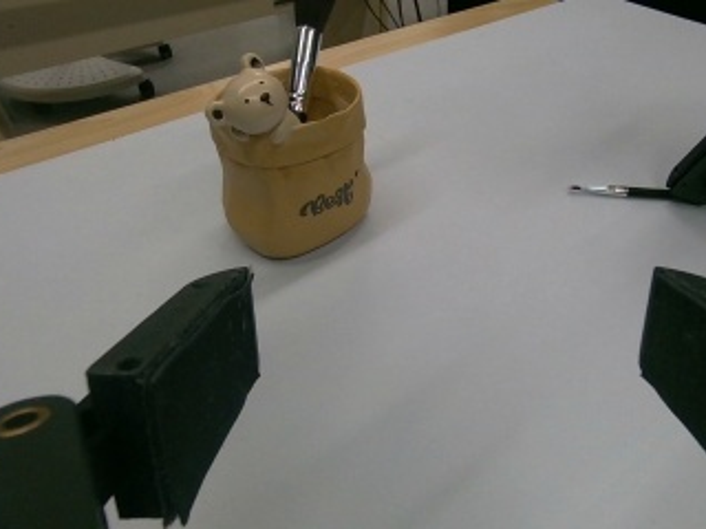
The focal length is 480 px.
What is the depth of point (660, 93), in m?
0.414
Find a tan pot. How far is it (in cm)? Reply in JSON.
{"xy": [296, 181], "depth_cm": 23.7}
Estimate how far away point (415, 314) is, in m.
0.242
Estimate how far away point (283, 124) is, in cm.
21.7
